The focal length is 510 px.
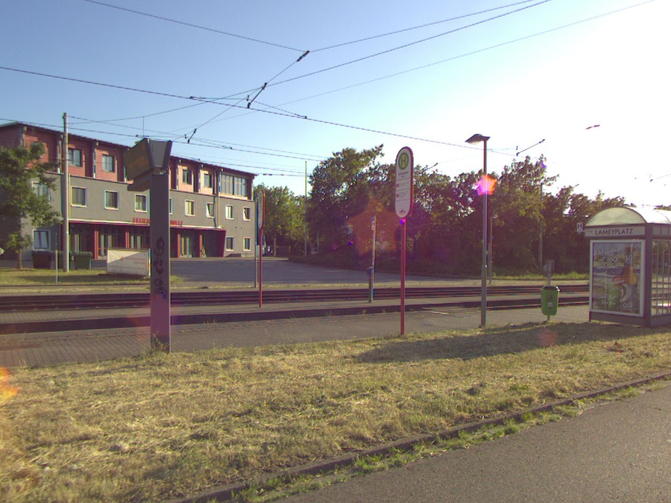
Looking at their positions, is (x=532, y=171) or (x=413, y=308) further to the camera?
(x=532, y=171)

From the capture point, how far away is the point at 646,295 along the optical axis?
526 inches

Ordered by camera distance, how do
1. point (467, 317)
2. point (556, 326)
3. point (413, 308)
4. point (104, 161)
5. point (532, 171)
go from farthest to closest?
1. point (532, 171)
2. point (104, 161)
3. point (413, 308)
4. point (467, 317)
5. point (556, 326)

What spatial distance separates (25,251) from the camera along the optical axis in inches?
1734

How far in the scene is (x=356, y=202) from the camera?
58072 millimetres

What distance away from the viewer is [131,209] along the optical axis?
55021 millimetres

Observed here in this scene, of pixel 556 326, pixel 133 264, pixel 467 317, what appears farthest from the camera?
pixel 133 264

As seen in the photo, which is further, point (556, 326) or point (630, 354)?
point (556, 326)

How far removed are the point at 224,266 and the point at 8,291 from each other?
27994 millimetres

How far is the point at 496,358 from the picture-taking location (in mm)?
7889

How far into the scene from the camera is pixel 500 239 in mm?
60181

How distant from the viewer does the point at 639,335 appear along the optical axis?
10.7m

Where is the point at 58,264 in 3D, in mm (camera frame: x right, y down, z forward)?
(-20623, 934, 36051)

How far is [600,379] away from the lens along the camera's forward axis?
21.2 ft

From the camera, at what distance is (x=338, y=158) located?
64.2 metres

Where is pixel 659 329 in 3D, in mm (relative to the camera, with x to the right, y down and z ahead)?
(7044, 1655, 11690)

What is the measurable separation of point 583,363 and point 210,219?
6335cm

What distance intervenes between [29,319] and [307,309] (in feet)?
25.1

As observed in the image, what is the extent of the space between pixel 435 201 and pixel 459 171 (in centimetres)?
563

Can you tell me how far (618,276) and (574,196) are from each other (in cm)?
6243

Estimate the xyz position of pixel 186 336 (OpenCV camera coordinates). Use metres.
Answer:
(-2.86, 1.57, 9.47)

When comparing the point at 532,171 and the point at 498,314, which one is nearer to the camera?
the point at 498,314

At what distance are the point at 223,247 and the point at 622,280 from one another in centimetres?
6031
